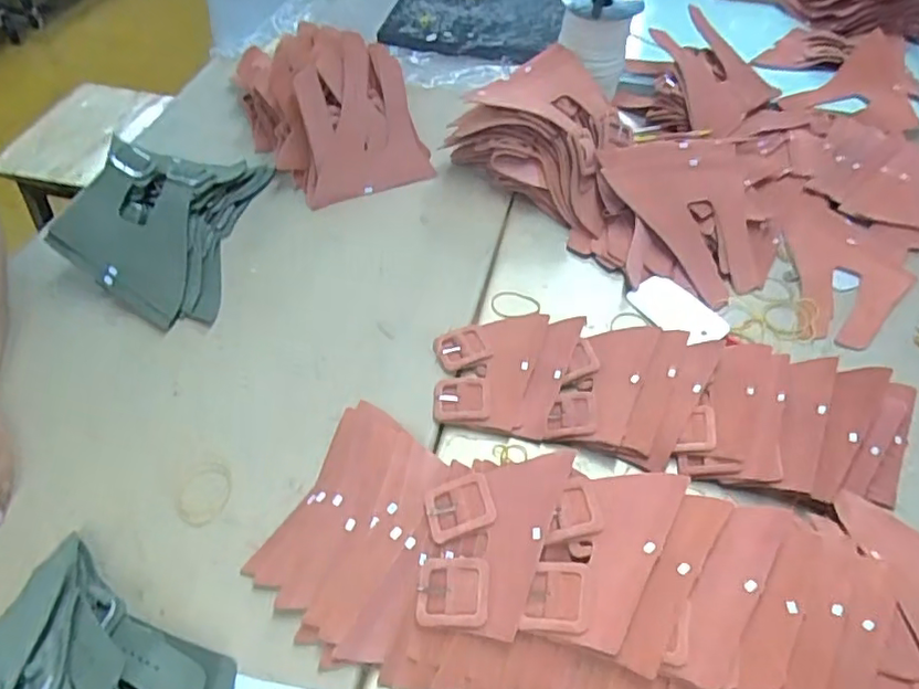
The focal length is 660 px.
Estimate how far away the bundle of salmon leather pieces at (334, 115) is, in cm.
83.8
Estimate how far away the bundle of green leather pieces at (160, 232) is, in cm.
72.7
